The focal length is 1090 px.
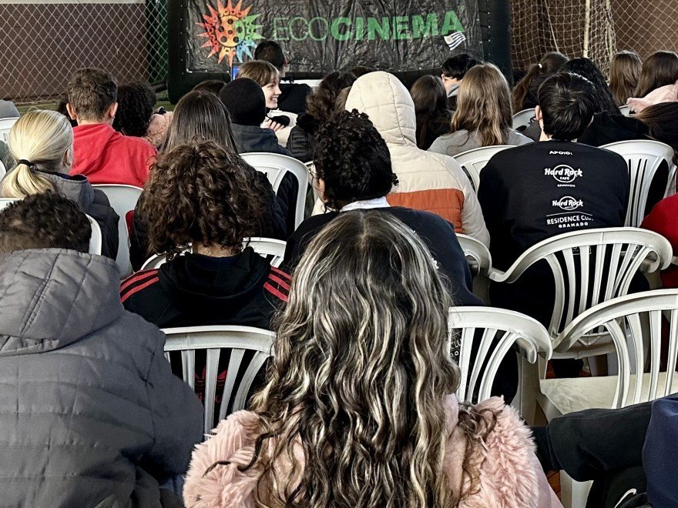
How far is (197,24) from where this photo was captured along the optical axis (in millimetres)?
10312

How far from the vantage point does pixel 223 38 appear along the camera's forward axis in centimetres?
1034

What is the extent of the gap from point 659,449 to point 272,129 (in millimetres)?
3472

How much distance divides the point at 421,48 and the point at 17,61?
408cm

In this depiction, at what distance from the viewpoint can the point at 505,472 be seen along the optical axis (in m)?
1.29

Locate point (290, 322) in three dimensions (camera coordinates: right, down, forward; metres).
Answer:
(-0.06, 0.08, 1.32)

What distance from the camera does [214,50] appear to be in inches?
407

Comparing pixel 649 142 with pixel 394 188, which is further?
pixel 649 142

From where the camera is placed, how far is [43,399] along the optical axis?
5.27ft

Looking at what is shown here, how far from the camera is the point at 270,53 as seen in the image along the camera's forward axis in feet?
20.3

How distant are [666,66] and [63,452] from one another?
177 inches

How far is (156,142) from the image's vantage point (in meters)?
4.39

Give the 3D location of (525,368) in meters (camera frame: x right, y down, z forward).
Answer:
(0.47, 0.28, 2.75)

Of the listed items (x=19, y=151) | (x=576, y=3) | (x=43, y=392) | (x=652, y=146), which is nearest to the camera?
(x=43, y=392)

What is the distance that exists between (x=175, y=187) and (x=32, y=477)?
30.4 inches

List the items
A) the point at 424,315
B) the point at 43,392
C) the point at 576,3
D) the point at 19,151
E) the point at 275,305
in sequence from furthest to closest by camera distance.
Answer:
the point at 576,3 → the point at 19,151 → the point at 275,305 → the point at 43,392 → the point at 424,315

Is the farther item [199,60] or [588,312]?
[199,60]

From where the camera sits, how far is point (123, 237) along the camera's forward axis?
3.34 metres

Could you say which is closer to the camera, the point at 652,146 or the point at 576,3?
the point at 652,146

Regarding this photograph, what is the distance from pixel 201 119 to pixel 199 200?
1140mm

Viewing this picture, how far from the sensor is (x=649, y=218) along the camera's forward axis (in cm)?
330

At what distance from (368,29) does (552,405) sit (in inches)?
326

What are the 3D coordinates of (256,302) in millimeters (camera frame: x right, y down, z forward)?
(-167, 96, 2237)
